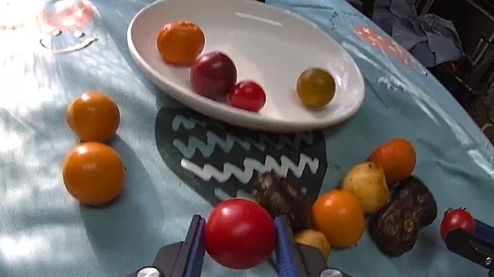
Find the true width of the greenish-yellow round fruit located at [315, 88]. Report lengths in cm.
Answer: It's about 3.8 centimetres across.
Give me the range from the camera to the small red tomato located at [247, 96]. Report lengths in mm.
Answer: It's about 221 millimetres away.
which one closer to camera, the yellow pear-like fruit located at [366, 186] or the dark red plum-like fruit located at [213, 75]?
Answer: The nearer one is the yellow pear-like fruit.
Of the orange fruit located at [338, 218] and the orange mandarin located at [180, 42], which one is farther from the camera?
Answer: The orange mandarin, it's more distant.
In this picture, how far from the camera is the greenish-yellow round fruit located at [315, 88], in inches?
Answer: Somewhere near 9.7 inches.
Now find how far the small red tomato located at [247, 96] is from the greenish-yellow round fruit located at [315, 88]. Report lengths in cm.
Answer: Somewhere around 7.1 centimetres.
